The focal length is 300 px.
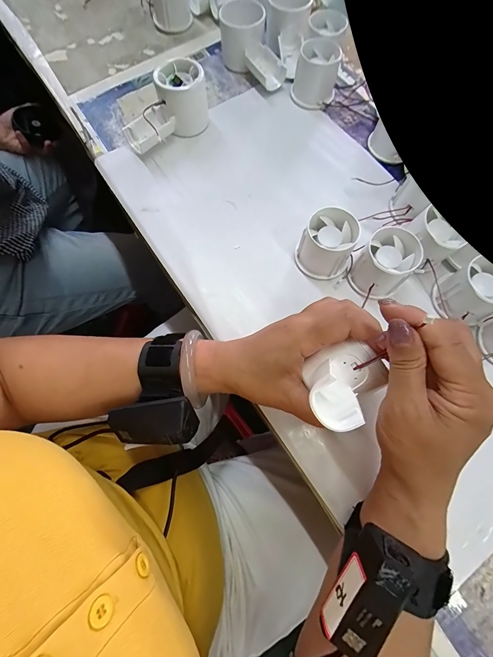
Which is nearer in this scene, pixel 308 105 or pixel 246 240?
pixel 246 240

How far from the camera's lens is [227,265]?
330 millimetres

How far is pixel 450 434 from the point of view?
169 mm

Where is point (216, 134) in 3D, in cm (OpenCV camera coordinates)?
(-3.8, -25.2, 38.5)

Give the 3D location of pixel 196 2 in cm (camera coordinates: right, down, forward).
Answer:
(-7.5, -49.1, 44.7)

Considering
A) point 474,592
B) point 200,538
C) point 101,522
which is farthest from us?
point 200,538

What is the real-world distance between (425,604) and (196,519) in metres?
0.22

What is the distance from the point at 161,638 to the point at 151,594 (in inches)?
0.80

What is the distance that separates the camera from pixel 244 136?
0.38 meters

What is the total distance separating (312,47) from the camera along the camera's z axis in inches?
14.76

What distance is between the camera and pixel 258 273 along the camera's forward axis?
32.7cm

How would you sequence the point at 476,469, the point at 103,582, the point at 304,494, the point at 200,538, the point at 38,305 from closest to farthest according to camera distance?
the point at 103,582
the point at 476,469
the point at 200,538
the point at 304,494
the point at 38,305

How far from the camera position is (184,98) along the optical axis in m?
0.35

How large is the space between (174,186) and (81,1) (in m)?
0.41

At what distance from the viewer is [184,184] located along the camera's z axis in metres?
0.36

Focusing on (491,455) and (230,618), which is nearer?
(491,455)

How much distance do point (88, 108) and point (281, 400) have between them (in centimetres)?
46.3

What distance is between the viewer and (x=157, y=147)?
37.7 centimetres

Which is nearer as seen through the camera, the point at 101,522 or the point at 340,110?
the point at 101,522

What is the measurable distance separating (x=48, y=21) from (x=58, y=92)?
16.6 cm

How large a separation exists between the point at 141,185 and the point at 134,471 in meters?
0.32

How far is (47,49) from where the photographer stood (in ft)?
1.44

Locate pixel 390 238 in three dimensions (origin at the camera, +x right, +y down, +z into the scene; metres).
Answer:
(0.144, -0.090, 0.298)
